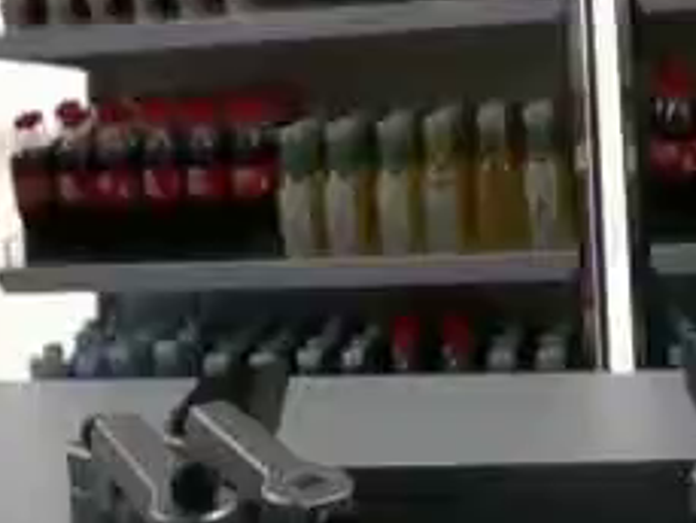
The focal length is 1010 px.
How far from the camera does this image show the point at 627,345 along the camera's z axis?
1274 millimetres

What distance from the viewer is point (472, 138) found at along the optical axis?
144.2 centimetres

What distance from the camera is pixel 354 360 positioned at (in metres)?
1.491

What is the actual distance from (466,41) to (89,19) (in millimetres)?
608

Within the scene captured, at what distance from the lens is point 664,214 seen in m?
1.356

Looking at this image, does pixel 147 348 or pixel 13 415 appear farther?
pixel 147 348

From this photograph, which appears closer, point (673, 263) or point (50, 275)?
point (673, 263)

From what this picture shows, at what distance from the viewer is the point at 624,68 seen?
47.97 inches

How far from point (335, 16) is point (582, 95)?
1.286 feet

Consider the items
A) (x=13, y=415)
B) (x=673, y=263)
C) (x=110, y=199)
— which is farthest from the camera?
(x=110, y=199)

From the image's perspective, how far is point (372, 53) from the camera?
1.729 metres

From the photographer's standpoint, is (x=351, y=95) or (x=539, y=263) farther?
(x=351, y=95)

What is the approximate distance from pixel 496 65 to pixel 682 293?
0.498 m

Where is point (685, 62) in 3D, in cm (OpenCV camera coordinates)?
(53.1, -31.2, 151.5)

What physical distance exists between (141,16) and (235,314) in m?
0.517

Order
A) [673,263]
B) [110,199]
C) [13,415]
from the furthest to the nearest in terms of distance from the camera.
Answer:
[110,199] > [673,263] > [13,415]

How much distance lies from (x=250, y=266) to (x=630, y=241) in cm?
54.6

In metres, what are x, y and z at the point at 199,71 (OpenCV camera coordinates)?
(-0.260, -0.340, 1.812)

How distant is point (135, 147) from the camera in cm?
155.3

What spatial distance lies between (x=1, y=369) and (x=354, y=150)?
1297 mm

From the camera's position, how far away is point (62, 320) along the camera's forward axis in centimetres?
235.7

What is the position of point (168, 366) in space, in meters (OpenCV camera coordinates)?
(-0.261, 0.152, 1.564)

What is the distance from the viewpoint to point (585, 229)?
1.257 m
